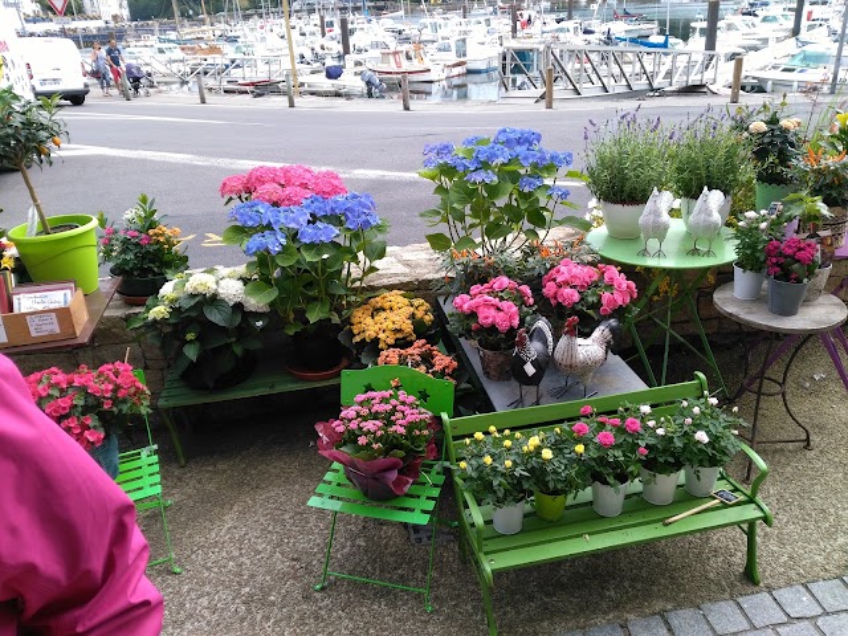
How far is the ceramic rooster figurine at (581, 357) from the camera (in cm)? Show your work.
Edge pixels: (615, 318), (584, 397)
True size ≈ 35.0 cm
Size in the image = √((615 - 584)² + (397 - 318)²) = 85 px
Focal length ≈ 690 px
Distance from the camera = focal length · true size / size in the image = 690 · 35.0 / 85 = 284.1 cm
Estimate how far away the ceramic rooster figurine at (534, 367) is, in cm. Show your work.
Edge pixels: (541, 316), (519, 406)
True size ≈ 38.0 cm
Size in the image = √((541 - 519)² + (406 - 316)²) = 93 px
Distance from the camera = focal length · true size / size in the image = 690 · 38.0 / 93 = 281.9 cm
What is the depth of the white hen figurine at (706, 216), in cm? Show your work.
Edge pixels: (718, 189), (693, 252)
True size ≈ 31.9 cm
Size in the image = √((718 - 693)² + (252 - 189)²) = 68 px
Distance from the camera = focal length · true size / size in the image = 690 · 31.9 / 68 = 323.7 cm
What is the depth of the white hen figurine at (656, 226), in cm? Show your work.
Edge pixels: (662, 190), (647, 255)
True size ≈ 30.7 cm
Size in the image = √((662 - 647)² + (255 - 190)²) = 67 px
Distance from the camera = focal length · true size / size in the image = 690 · 30.7 / 67 = 316.2 cm
